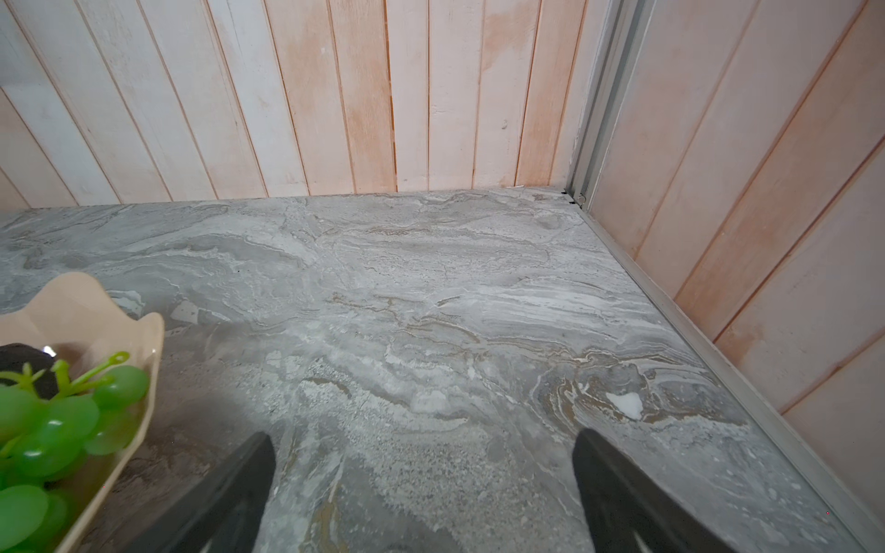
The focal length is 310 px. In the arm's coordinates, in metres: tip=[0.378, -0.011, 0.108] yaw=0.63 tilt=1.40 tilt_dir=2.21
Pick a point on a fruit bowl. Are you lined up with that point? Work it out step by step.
Fruit bowl: at (72, 319)
Where the gripper would land if it went straight down: (426, 548)
Error right in the picture ≈ -0.234 m
Error up in the picture ≈ 0.104 m
Picture right, in the arm's axes = (cos(yaw), sin(yaw)) = (cos(0.63), sin(0.63)) = (0.808, 0.589)
Picture up, in the arm's axes = (-sin(yaw), cos(yaw)) = (-0.589, 0.808)
Move = error right × picture right + error up × picture up = -0.234 × (0.808, 0.589) + 0.104 × (-0.589, 0.808) = (-0.250, -0.054) m
Goal = tip + move = (0.378, -0.011) + (-0.250, -0.054) = (0.128, -0.065) m
Distance to move = √((-0.250)² + (-0.054)²) = 0.256 m
Lined up (within 0.02 m)? 0.256 ≥ 0.02, so no
